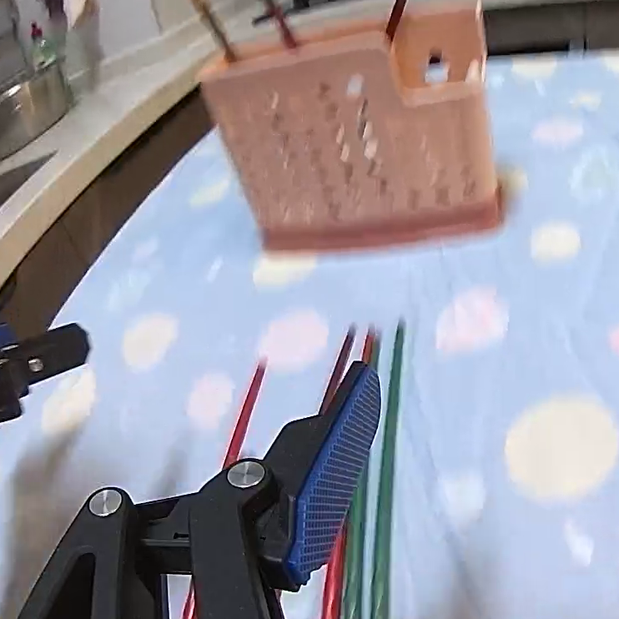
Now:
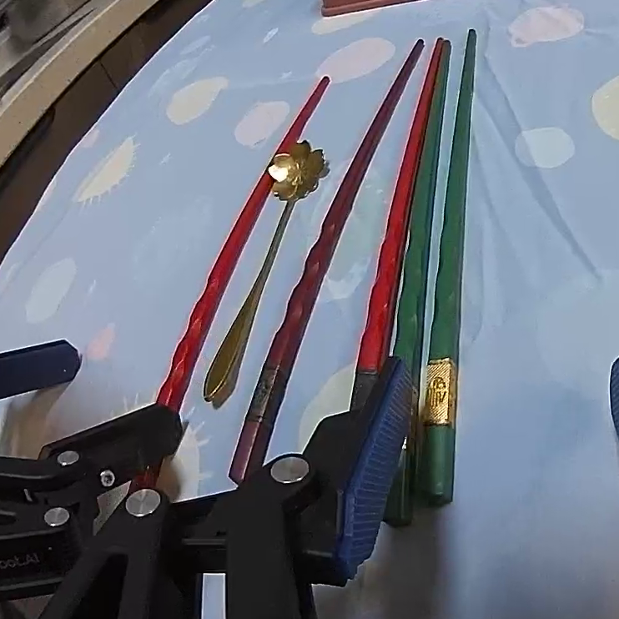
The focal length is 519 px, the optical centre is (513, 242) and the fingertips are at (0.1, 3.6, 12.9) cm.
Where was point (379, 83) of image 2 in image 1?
[314, 377]
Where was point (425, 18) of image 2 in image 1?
[357, 290]
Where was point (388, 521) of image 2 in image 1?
out of view
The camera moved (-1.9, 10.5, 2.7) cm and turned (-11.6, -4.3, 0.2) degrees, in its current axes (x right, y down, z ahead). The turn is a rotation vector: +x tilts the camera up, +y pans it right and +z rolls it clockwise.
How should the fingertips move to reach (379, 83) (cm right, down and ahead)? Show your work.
Match in image 1: (314, 377)
Lens distortion: too large to triangulate
Depth by eye ~ 25.3 cm
Right of the camera ~ -6.9 cm
Down from the camera ~ -8.2 cm
From the fingertips = (right, down, depth) - fingertips = (-6.9, -8.2, 25.3) - (0.1, 3.6, 12.9) = (-7.0, -11.8, 12.4) cm
Would the fingertips close on that exact spot? no
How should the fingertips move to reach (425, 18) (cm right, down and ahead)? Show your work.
Match in image 1: (357, 290)
Lens distortion: too large to triangulate
Depth by eye ~ 29.8 cm
Right of the camera ~ -5.5 cm
Down from the camera ~ -13.9 cm
From the fingertips = (right, down, depth) - fingertips = (-5.5, -13.9, 29.8) - (0.1, 3.6, 12.9) = (-5.6, -17.5, 16.9) cm
Would the fingertips close on that exact spot? no
